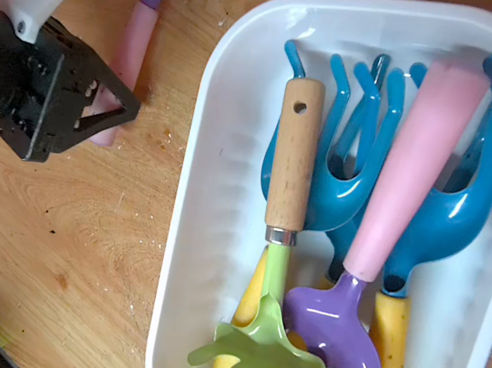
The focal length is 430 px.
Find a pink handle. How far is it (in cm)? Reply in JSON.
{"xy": [452, 91], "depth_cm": 18.7}
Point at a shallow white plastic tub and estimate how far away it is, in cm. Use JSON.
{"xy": [358, 27], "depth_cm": 20.7}
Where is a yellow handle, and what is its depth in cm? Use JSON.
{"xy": [392, 310], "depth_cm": 22.5}
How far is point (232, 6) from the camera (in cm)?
30.2
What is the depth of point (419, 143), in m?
0.197
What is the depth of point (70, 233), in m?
0.405
